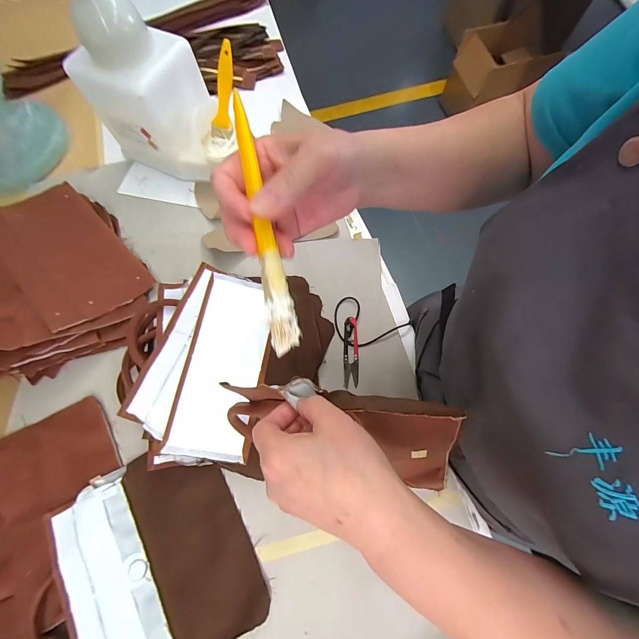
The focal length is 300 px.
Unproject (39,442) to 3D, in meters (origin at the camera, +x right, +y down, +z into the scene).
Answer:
(-0.395, 0.174, 0.427)

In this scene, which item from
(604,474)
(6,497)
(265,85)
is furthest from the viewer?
(265,85)

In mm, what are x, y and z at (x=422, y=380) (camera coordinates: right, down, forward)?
(144, 84, 420)

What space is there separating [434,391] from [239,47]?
79.6cm

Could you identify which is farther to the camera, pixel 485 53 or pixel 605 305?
pixel 485 53

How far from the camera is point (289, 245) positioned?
20.2 centimetres

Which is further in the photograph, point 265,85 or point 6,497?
point 265,85

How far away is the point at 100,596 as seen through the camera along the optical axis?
0.373 m

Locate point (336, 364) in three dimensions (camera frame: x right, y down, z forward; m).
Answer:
(0.026, 0.069, 0.465)

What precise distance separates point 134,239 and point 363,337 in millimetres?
426

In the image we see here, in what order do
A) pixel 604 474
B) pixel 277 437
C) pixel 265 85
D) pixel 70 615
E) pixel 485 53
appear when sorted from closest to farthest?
1. pixel 604 474
2. pixel 277 437
3. pixel 70 615
4. pixel 265 85
5. pixel 485 53

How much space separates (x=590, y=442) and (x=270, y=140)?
0.263 metres

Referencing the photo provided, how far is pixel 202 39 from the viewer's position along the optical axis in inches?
25.27

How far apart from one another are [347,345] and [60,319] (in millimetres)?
417

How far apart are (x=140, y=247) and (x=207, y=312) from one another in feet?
0.662

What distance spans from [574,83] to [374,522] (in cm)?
34.1

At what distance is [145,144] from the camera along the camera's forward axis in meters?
0.515

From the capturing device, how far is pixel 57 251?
0.477 metres

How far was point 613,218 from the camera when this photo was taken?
17.3 centimetres

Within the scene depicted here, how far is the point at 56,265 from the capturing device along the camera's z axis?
470mm

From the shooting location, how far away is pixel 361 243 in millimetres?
517

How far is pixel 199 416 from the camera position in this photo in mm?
409
